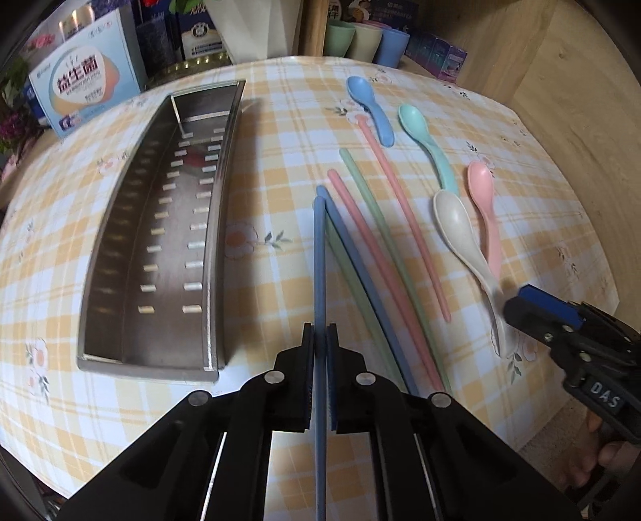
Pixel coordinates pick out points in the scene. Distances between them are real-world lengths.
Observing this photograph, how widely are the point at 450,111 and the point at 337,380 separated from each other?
1.406 ft

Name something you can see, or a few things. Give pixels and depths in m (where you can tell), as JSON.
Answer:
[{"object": "blue spoon", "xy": [371, 108], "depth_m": 0.236}, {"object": "teal spoon", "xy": [425, 140], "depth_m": 0.226}, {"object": "blue chopstick", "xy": [319, 261], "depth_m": 0.163}, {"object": "steel tray", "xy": [100, 261]}]

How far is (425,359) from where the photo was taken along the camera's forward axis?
0.145 meters

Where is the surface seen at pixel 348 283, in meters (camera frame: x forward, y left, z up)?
(0.163, -0.020, -0.011)

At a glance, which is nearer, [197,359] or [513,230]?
[197,359]

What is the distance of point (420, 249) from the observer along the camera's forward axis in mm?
180

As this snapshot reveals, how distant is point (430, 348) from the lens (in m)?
0.149

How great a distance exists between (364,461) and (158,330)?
0.515ft

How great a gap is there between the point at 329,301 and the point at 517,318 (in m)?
0.125

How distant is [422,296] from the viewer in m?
0.164

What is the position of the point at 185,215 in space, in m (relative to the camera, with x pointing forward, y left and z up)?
(0.173, 0.106, 0.040)

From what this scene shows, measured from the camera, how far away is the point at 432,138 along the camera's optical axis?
250mm

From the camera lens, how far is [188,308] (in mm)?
145

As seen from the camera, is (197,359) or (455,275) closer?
(197,359)

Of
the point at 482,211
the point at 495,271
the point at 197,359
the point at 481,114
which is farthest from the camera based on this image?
the point at 481,114

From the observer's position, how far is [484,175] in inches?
8.25

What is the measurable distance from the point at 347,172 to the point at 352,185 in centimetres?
1.7

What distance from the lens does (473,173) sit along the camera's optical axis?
211 mm
